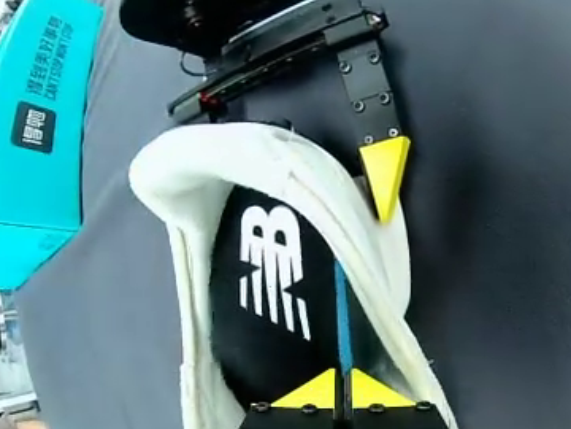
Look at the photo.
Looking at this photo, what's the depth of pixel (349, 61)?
5.7 inches
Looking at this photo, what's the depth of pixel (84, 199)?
12.5 inches
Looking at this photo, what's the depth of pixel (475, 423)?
5.3 inches
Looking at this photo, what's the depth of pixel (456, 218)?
6.2 inches
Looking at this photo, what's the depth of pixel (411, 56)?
7.1 inches
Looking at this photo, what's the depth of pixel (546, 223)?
5.3 inches
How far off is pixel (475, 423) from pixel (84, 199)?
15.4 inches
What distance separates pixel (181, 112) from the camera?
7.6 inches
